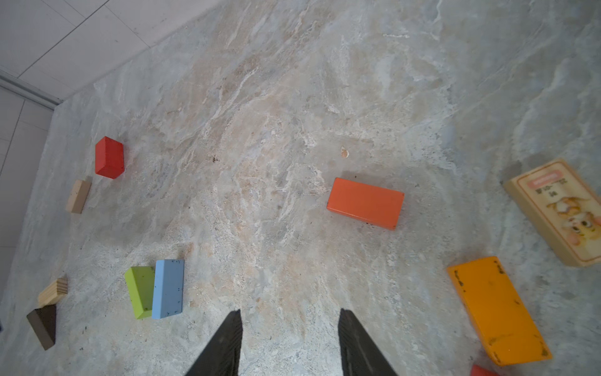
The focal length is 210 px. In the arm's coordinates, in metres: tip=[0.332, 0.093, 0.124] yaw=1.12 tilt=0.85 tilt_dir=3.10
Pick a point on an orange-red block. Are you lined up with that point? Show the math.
Orange-red block: at (365, 202)
Going straight down, the gripper lands at: (337, 297)
Gap right in the picture ≈ 0.034 m
Gap up in the picture ≈ 0.074 m
Picture right, in the arm's axes = (cos(yaw), sin(yaw)) = (cos(1.12), sin(1.12)) = (0.436, 0.900)
Picture up, in the arm's axes = (-sin(yaw), cos(yaw)) = (-0.900, 0.436)
Move = gap right * picture right + gap up * picture up = 0.034 * (0.436, 0.900) + 0.074 * (-0.900, 0.436) = (-0.052, 0.063) m
Target = tip + move = (0.332, 0.093) + (-0.052, 0.063) = (0.280, 0.156) m
Length of the move = sqrt((-0.052)^2 + 0.063^2) = 0.082 m
Lined up (within 0.02 m)? 0.082 >= 0.02, so no
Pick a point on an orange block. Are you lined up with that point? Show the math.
Orange block: at (498, 311)
Going straight down, the gripper lands at: (337, 297)
Gap right in the picture ≈ 0.108 m
Gap up in the picture ≈ -0.002 m
Picture right, in the arm's axes = (cos(yaw), sin(yaw)) = (cos(1.12), sin(1.12)) = (0.436, 0.900)
Picture up, in the arm's axes = (-sin(yaw), cos(yaw)) = (-0.900, 0.436)
Move = gap right * picture right + gap up * picture up = 0.108 * (0.436, 0.900) + (-0.002) * (-0.900, 0.436) = (0.049, 0.096) m
Target = tip + move = (0.332, 0.093) + (0.049, 0.096) = (0.381, 0.189) m
Length of the move = sqrt(0.049^2 + 0.096^2) = 0.108 m
Lined up (within 0.02 m)? 0.108 >= 0.02, so no
